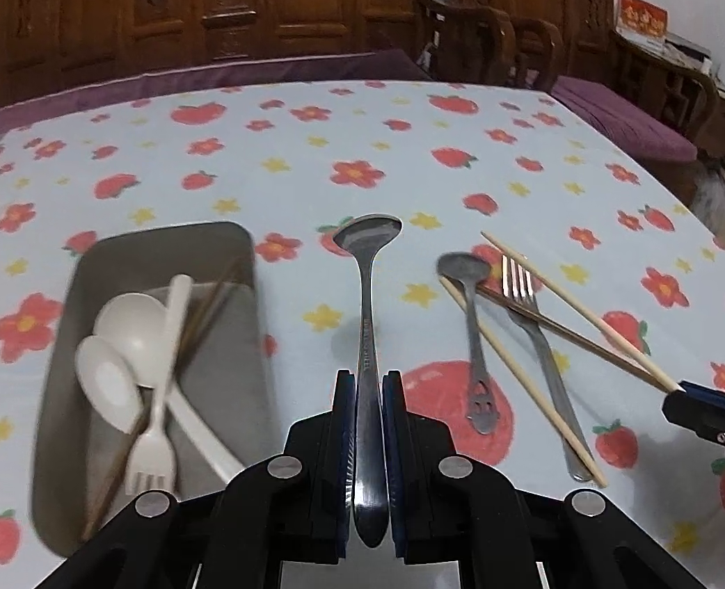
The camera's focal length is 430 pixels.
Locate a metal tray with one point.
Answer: <78, 292>
